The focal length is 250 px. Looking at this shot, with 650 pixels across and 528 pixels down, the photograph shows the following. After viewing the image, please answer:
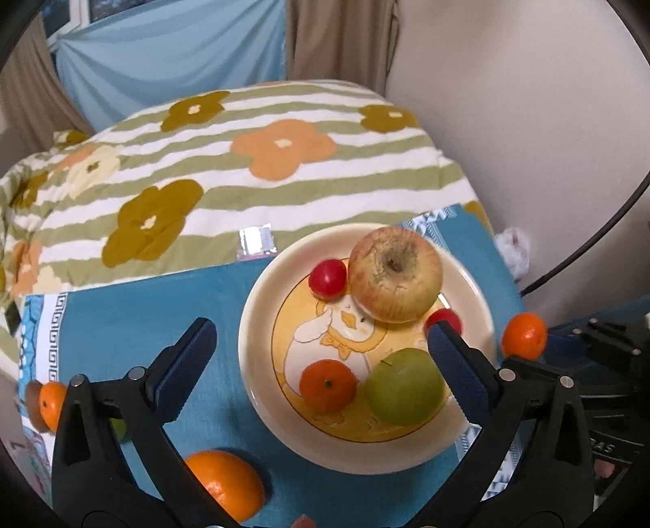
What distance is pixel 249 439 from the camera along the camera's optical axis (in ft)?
0.455

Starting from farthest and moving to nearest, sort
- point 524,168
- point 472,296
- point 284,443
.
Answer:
point 524,168 → point 472,296 → point 284,443

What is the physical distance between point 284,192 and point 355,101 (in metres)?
0.568

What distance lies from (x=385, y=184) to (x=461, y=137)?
0.484 meters

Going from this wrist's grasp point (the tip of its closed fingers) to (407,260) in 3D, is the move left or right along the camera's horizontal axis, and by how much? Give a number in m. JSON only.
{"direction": "right", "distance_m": 0.056}

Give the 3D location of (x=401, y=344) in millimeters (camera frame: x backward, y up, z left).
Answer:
(-186, -78, -63)

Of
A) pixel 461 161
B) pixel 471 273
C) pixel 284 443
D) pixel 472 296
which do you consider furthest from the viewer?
pixel 461 161

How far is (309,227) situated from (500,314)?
0.378 m

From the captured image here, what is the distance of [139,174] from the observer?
57.0cm

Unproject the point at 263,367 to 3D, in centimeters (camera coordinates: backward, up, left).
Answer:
(-15.7, -8.4, 4.3)

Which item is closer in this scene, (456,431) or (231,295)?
(456,431)

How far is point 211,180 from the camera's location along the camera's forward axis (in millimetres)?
543

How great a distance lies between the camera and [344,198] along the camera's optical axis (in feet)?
1.777

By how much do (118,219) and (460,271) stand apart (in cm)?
71.2

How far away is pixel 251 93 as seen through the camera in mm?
802

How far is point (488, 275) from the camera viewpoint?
0.739 feet

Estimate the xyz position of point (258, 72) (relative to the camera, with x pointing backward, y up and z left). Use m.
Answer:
(-1.070, 0.944, 0.351)

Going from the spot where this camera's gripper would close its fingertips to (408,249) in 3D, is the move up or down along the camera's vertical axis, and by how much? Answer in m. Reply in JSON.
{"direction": "up", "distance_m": 0.034}

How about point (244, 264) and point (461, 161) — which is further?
point (461, 161)

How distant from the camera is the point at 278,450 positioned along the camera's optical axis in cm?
13.6

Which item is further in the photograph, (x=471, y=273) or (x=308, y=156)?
(x=308, y=156)

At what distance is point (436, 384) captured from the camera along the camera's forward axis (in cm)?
12.4

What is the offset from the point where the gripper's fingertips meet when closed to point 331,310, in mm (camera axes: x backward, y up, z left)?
(-69, -16, -7)

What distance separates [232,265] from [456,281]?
206mm

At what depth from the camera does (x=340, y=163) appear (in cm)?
61.2

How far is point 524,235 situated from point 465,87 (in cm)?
54.4

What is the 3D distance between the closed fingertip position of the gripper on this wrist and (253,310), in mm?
62
